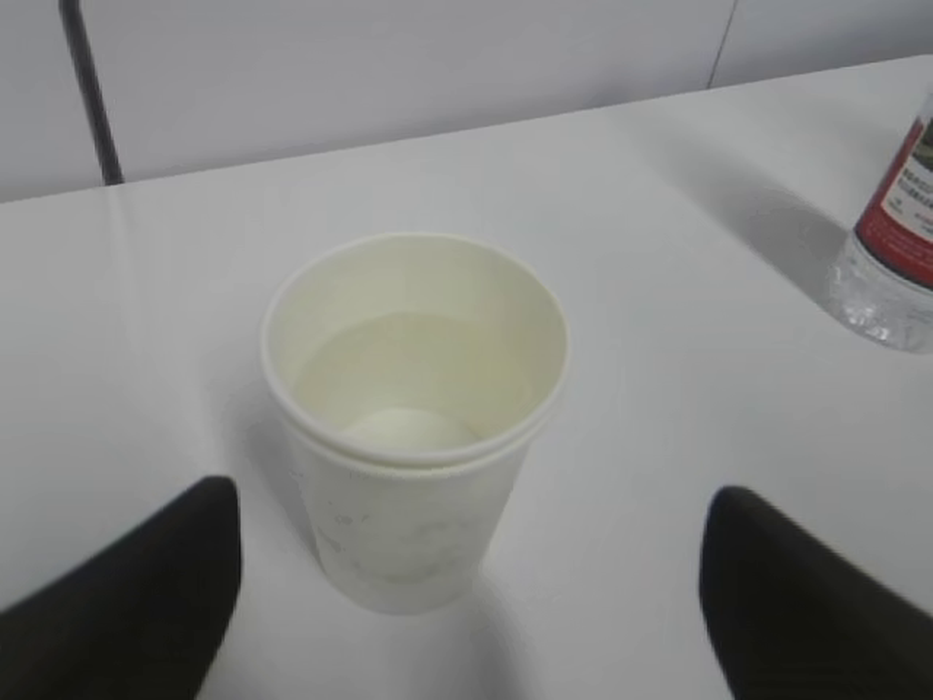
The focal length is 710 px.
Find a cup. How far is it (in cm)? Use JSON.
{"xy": [416, 349], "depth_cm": 21.2}
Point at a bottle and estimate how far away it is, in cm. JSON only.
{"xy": [879, 288], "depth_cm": 29.3}
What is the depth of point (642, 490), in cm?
23.7
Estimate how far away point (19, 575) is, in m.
0.20
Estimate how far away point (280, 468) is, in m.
0.23
